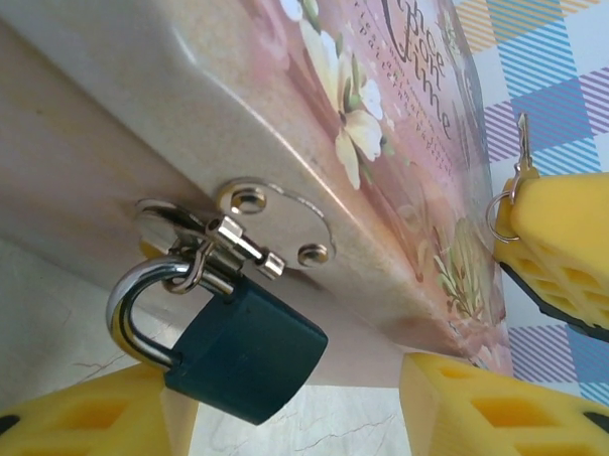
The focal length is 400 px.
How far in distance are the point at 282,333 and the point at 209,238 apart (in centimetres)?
2.3

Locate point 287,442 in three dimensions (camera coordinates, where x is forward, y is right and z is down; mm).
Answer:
(163, -7, 88)

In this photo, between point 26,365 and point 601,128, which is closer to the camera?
point 26,365

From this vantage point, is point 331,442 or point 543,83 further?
point 543,83

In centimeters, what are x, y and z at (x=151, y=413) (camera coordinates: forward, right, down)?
(6.5, -2.5, 3.1)

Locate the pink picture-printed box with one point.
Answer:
[383,133]

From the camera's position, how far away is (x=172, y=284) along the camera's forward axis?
0.07 metres

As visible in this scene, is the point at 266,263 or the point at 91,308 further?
the point at 91,308

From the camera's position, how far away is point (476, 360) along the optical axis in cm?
10.6

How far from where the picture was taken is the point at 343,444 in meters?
0.20

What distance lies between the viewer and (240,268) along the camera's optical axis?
0.07 meters

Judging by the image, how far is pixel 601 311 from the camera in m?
0.13

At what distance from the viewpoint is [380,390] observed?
0.780 feet

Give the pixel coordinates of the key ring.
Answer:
(502, 205)

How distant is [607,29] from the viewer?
543mm

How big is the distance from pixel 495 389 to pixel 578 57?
662mm

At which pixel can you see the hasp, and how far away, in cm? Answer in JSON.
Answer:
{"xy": [274, 230], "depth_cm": 6.5}

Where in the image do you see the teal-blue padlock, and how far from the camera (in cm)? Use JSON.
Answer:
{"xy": [247, 349], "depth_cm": 7.2}

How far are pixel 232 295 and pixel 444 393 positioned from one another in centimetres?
4.2

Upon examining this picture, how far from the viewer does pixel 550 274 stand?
12.8 centimetres

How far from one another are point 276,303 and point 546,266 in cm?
9.5
